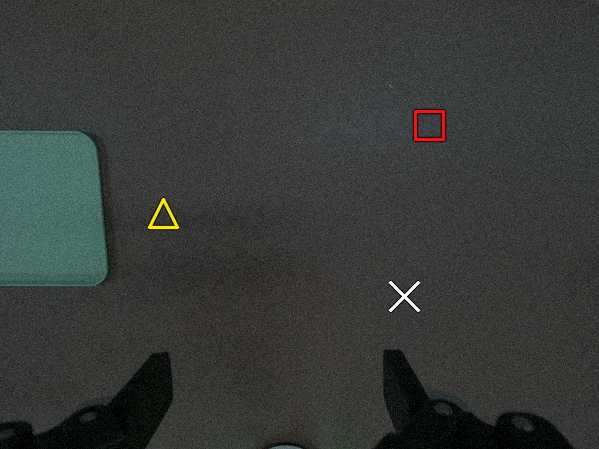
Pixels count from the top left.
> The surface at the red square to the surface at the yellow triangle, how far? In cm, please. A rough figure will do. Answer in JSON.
{"value_cm": 47}
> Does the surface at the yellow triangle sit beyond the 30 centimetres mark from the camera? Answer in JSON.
{"value": true}
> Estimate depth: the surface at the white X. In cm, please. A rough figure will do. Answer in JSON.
{"value_cm": 64}
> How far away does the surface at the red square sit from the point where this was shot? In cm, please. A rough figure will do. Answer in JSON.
{"value_cm": 59}
